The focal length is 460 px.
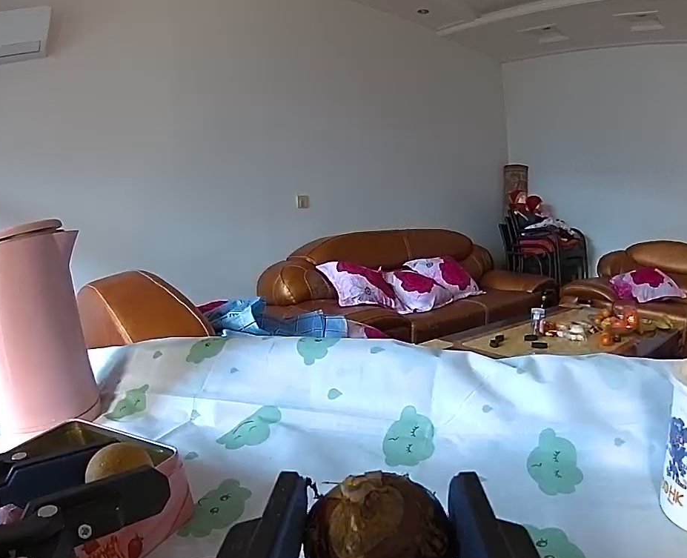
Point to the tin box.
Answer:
(174, 507)

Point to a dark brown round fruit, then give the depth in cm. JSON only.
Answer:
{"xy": [379, 543], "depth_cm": 9.1}

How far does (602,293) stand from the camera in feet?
9.634

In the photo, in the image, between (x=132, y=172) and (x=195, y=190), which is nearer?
(x=132, y=172)

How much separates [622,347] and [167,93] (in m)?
2.773

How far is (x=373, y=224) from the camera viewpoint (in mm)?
3477

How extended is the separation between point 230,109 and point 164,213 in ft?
2.617

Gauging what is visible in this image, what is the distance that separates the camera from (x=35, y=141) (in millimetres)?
2047

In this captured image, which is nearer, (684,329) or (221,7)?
(684,329)

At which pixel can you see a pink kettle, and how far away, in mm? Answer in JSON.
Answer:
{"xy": [25, 332], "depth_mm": 389}

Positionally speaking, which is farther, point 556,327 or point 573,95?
point 573,95

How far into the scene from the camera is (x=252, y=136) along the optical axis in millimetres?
2872

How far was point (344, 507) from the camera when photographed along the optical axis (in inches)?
3.88

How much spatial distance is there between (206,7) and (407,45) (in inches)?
70.60

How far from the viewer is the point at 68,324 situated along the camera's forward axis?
0.436 meters

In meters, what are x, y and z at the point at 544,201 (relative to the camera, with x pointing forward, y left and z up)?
(4.210, -1.970, 0.837)

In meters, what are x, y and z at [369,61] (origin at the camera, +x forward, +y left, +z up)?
(3.399, -0.178, 1.780)

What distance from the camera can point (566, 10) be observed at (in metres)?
3.000

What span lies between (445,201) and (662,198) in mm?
1993

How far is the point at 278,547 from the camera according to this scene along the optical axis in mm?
79
